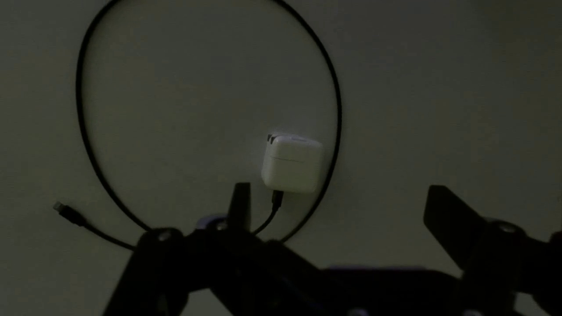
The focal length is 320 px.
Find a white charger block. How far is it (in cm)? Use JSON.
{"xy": [293, 152], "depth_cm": 27.7}
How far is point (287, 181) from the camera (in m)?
0.280
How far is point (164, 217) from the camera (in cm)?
28.5
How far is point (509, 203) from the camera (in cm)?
37.3
